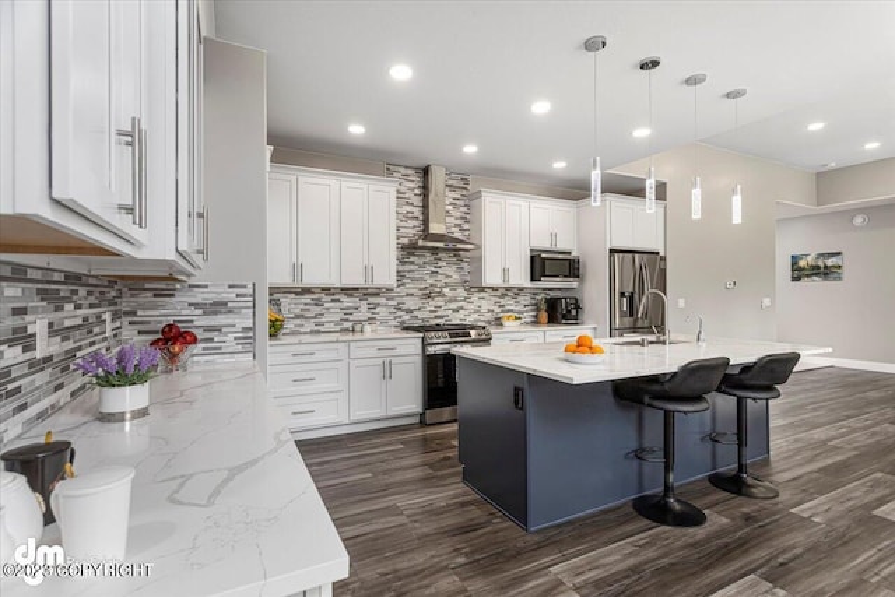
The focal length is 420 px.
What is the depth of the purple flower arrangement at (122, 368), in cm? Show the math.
Endpoints: (75, 369), (159, 352)
Real size ≈ 28.5 cm
Size in the image = √((159 − 75)² + (369 − 352)²) = 86 px
Distance = focal length × real size ÷ size in the image = 420 × 28.5 ÷ 86 = 139.2 cm
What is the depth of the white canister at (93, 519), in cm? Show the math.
Endpoints: (93, 469), (93, 562)
Real size ≈ 13.2 cm
Size in the image = 562 − 469 = 93 px
Distance = focal length × real size ÷ size in the image = 420 × 13.2 ÷ 93 = 59.6 cm
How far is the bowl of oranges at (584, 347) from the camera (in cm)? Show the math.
Endpoints: (563, 349), (604, 349)
Real size ≈ 21.9 cm
Size in the image = 604 − 563 = 41 px
Distance = focal length × real size ÷ size in the image = 420 × 21.9 ÷ 41 = 224.3 cm
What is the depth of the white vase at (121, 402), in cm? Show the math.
Endpoints: (98, 402), (149, 402)
Real size ≈ 16.6 cm
Size in the image = 149 − 98 = 51 px
Distance = focal length × real size ÷ size in the image = 420 × 16.6 ÷ 51 = 136.7 cm
